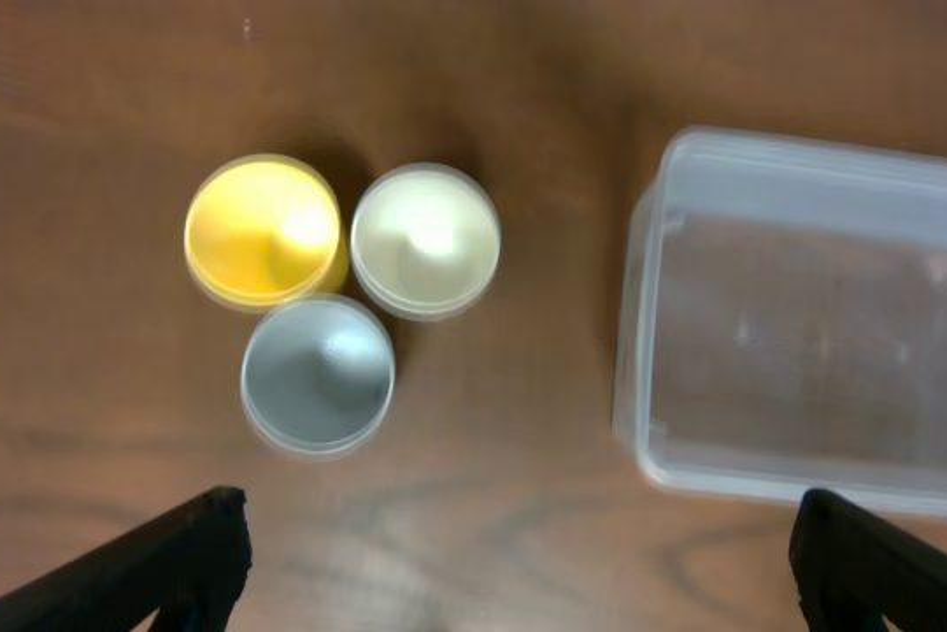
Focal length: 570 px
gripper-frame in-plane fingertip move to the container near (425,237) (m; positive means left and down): [0.05, 0.04]
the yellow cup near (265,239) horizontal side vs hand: left
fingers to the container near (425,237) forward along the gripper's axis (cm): 27
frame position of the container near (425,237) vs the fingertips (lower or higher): higher
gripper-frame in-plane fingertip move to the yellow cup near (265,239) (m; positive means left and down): [0.16, 0.04]
